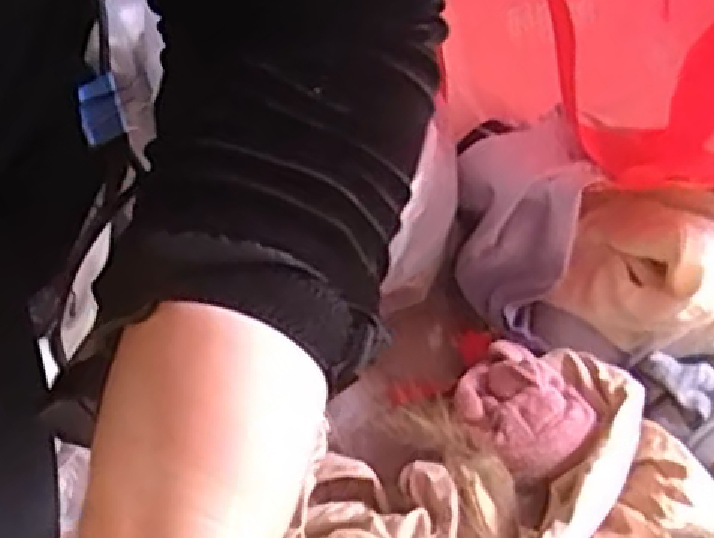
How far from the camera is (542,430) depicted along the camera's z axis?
0.441 m

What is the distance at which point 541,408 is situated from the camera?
449 mm

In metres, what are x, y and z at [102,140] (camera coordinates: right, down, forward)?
(-0.115, -0.058, 0.424)

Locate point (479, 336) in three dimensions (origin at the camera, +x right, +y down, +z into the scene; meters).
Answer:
(0.066, 0.038, 0.531)

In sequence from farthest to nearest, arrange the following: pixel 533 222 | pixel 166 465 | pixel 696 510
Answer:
pixel 533 222, pixel 696 510, pixel 166 465

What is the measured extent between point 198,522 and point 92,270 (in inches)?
9.01

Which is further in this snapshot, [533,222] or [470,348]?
[470,348]

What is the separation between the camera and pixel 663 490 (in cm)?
42.9

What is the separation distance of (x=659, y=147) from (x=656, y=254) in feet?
0.183

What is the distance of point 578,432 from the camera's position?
44.3 centimetres

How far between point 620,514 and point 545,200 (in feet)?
0.508

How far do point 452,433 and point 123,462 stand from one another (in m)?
0.235

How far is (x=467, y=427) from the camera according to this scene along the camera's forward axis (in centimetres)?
45.6

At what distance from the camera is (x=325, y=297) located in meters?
0.275

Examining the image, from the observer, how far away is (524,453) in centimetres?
43.8

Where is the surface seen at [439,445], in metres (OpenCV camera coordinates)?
(0.039, 0.085, 0.458)

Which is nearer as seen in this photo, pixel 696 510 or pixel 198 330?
pixel 198 330

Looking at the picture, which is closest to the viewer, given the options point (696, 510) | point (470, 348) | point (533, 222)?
point (696, 510)

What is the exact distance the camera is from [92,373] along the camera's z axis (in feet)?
0.996

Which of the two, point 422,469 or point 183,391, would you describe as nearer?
point 183,391

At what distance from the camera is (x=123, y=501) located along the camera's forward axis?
24.6cm

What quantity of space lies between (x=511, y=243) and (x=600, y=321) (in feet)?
0.258

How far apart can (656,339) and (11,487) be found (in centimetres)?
33.9
